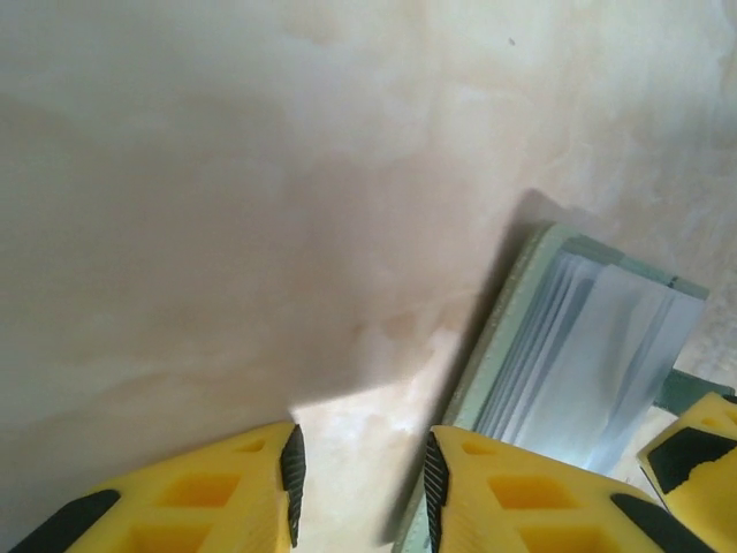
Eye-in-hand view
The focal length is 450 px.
estimated depth of the spot at pixel x=238, y=332 (inches): 3.0
distance from camera to the spot at pixel x=276, y=476 (inches): 2.8
the card holder located at x=513, y=334 minus the spot at pixel x=411, y=135 depth (inches): 1.2
the spot at pixel x=93, y=194 depth (inches): 2.2
the spot at pixel x=557, y=139 camera distance (inches): 4.3
depth of the spot at pixel x=465, y=173 (inches): 3.7
range to the spot at pixel x=618, y=48 (inches): 4.3
